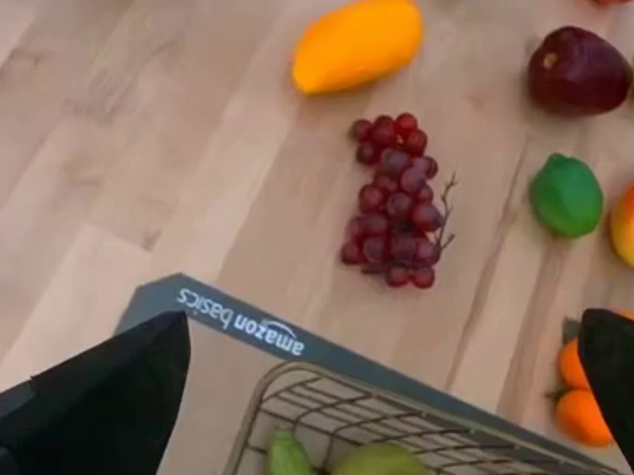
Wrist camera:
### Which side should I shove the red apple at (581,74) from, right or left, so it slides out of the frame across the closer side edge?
left

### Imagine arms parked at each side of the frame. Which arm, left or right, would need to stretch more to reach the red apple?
left

